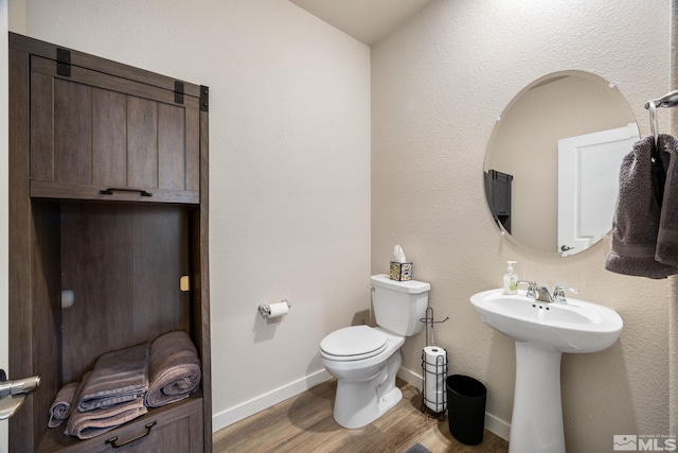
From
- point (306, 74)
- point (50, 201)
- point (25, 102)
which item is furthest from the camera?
point (306, 74)

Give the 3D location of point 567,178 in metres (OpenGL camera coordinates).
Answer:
(1.15, 0.24, -1.40)

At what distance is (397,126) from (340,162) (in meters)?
0.53

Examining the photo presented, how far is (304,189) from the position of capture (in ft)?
6.57

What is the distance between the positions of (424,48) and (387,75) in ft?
1.15

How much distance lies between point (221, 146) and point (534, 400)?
208cm

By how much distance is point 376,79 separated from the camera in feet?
7.72

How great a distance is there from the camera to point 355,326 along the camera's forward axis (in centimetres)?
215

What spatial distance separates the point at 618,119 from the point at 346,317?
6.52ft

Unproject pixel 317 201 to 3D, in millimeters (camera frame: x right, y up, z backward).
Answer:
(-162, 190, -2074)

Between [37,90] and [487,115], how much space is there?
6.71 feet

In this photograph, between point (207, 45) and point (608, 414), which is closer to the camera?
point (608, 414)

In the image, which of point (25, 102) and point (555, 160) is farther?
point (555, 160)

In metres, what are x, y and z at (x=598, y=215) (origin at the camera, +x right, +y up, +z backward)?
(1.21, 0.05, -1.30)

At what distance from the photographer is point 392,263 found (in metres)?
2.06

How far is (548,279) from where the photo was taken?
4.73 feet

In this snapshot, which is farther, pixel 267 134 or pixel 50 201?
pixel 267 134

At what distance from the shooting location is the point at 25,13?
45.8 inches

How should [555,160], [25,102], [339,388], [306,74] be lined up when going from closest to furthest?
[25,102] → [555,160] → [339,388] → [306,74]

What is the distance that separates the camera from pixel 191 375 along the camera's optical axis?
1194mm

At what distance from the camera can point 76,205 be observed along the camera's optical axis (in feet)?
4.12

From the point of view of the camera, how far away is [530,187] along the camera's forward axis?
155 cm

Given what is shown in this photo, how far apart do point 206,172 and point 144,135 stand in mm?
254
